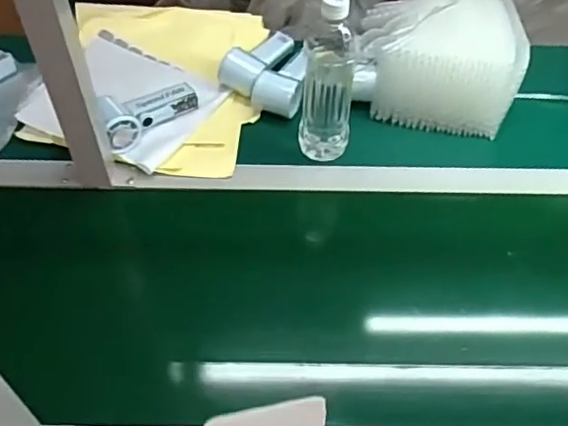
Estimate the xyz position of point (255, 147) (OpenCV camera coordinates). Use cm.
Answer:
(-4.0, -9.0, 79.4)

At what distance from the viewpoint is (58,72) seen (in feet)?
1.968

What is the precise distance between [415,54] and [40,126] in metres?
0.517

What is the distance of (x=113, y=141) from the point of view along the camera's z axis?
74.0 cm

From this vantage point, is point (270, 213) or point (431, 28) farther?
point (270, 213)

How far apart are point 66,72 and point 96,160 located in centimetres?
12.5

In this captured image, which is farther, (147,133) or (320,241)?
(320,241)

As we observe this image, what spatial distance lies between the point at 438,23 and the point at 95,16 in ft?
1.668

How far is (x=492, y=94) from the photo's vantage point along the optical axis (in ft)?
2.461

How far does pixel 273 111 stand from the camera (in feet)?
2.646

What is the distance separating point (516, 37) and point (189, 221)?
563 mm

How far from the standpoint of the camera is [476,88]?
749 mm

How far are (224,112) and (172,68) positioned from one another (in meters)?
0.126

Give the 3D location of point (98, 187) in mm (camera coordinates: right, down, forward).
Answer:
(-235, -32, 729)

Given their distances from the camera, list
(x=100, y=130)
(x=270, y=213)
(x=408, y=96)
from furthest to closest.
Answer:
1. (x=270, y=213)
2. (x=408, y=96)
3. (x=100, y=130)

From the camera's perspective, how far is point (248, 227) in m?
1.006

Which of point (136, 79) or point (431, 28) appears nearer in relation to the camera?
point (431, 28)

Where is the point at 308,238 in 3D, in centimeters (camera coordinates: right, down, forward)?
(4.5, 4.7, 104.5)

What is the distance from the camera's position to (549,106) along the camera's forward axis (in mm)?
816

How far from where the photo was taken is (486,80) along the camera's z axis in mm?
739

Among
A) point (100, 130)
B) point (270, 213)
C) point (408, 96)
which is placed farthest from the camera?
point (270, 213)

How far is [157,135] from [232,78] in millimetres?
144

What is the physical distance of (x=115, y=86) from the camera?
2.748 ft
